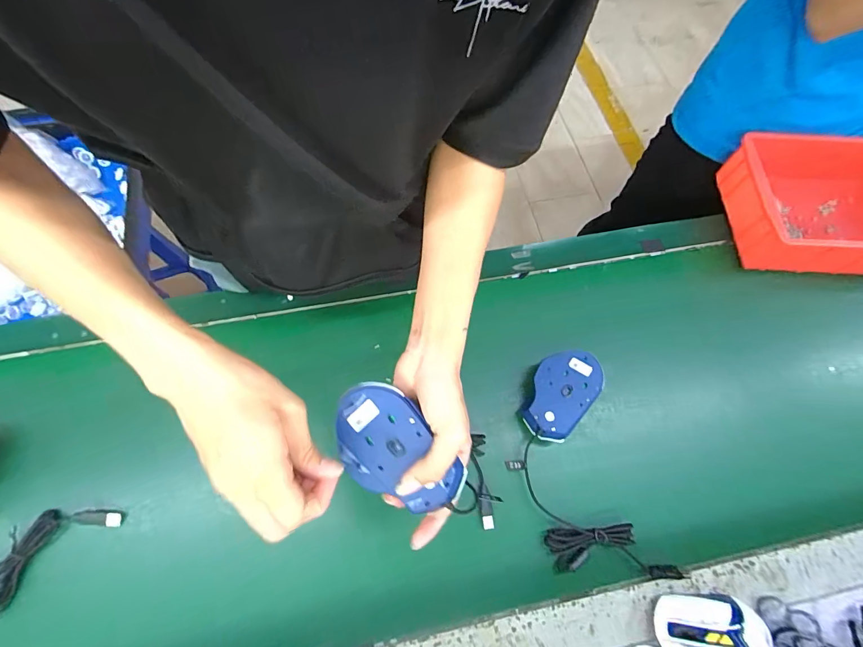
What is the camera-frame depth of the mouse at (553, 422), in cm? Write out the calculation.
Edges: (564, 352), (653, 579)
True size across the view ≈ 28.8 cm
Size in pixels = √((653 − 564)² + (579 − 352)²) = 244 px
Focal length ≈ 390 px
Depth = focal length × true size / size in pixels = 390 × 28.8 / 244 = 46.0 cm
